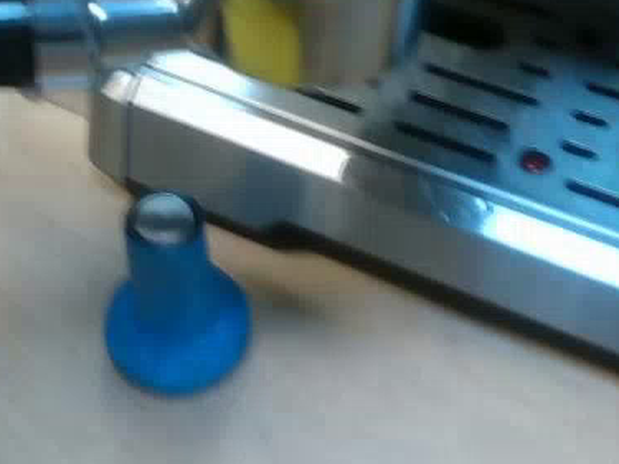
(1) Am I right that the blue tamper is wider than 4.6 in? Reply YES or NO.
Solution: NO
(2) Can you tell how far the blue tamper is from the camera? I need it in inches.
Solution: The depth is 12.7 in.
